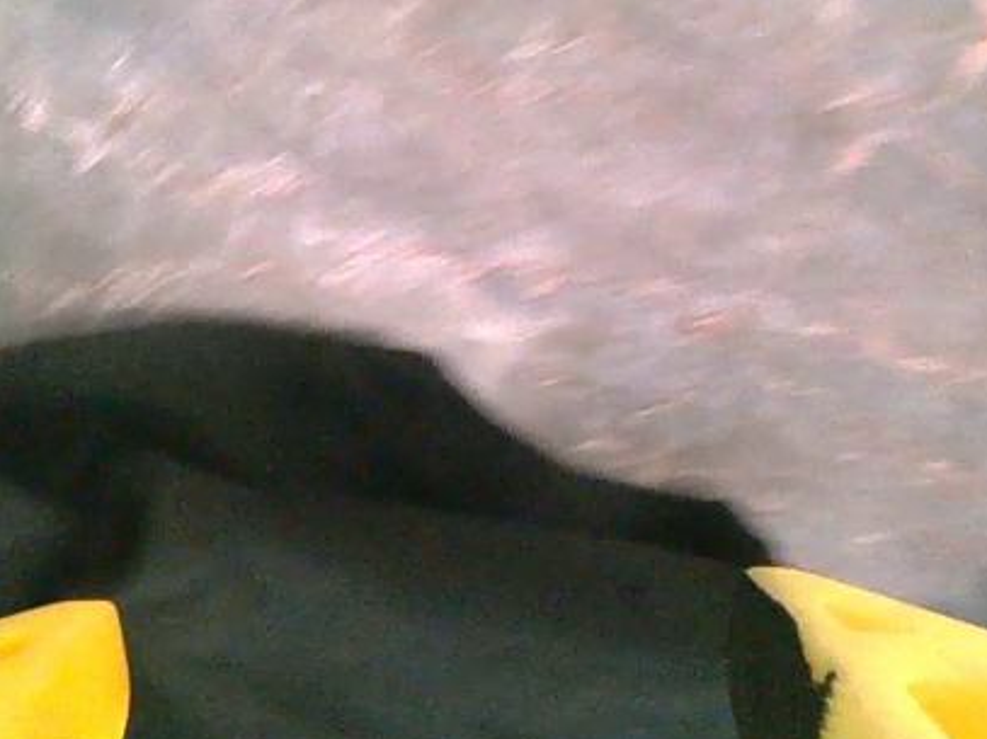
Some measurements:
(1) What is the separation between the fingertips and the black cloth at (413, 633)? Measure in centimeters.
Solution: The gap is 12.3 cm.
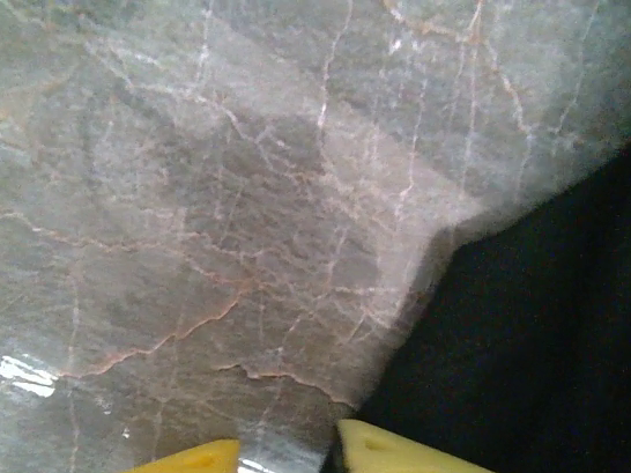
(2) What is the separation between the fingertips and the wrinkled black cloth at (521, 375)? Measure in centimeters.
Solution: The gap is 4.9 cm.
